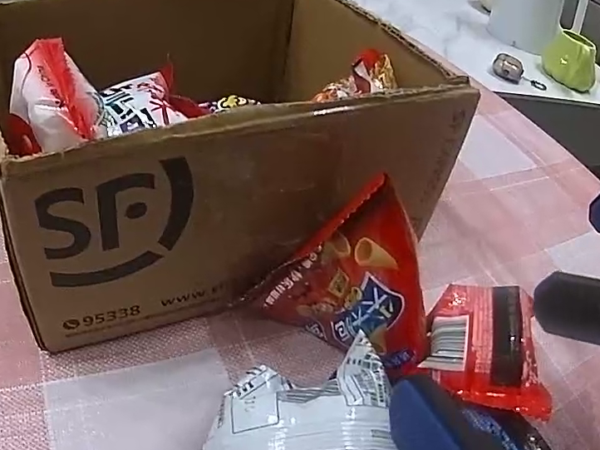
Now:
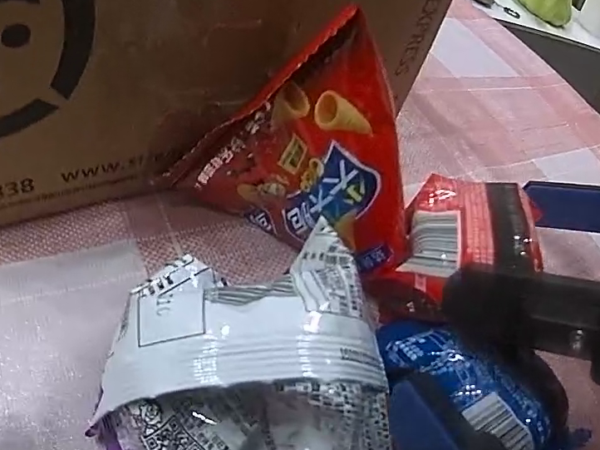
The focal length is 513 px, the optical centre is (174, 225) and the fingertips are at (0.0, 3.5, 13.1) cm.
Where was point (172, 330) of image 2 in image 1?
[255, 421]
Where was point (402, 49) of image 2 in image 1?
[425, 183]
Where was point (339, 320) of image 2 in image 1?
[370, 410]
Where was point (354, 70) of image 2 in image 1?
[384, 223]
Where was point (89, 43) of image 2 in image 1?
[188, 212]
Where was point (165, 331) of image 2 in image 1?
[250, 422]
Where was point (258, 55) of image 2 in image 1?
[311, 202]
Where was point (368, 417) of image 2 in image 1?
out of view
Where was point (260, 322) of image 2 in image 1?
[316, 414]
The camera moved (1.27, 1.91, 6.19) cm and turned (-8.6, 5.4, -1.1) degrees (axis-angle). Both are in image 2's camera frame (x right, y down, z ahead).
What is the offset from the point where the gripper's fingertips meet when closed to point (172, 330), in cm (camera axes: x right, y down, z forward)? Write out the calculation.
In image 1: (255, 421)
Lens distortion: too large to triangulate
Depth by eye ~ 13.3 cm
Right of the camera = (x - centre x) * depth / focal length = (172 - 174) * 13.3 / 513 = -0.1 cm
Down from the camera = (y - centre y) * depth / focal length = (330 - 225) * 13.3 / 513 = 2.7 cm
From the fingertips = (right, down, depth) - fingertips = (-0.1, 2.7, 13.3) - (0.0, 3.5, 13.1) = (-0.1, -0.8, 0.2) cm
Between the fingers? yes
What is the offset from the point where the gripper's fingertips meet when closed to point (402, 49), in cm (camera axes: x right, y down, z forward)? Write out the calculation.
In image 1: (425, 183)
Lens distortion: too large to triangulate
Depth by eye ~ 21.0 cm
Right of the camera ~ 10.5 cm
Down from the camera ~ -8.1 cm
From the fingertips = (right, down, depth) - fingertips = (10.5, -8.1, 21.0) - (0.0, 3.5, 13.1) = (10.5, -11.6, 7.9) cm
Between the fingers? no
